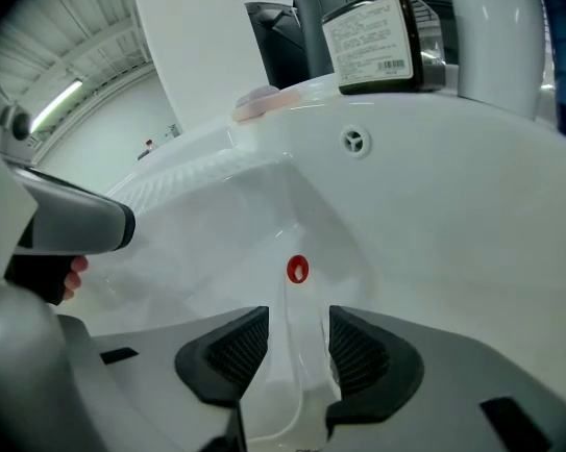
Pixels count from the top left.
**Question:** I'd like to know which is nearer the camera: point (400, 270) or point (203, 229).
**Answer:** Point (400, 270).

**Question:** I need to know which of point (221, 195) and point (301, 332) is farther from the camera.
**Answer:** Point (221, 195).

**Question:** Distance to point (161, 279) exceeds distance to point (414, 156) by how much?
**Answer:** ~7.3 cm.

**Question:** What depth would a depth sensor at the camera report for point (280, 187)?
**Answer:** ~18.7 cm.

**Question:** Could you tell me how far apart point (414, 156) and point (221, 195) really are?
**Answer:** ~16.9 cm.

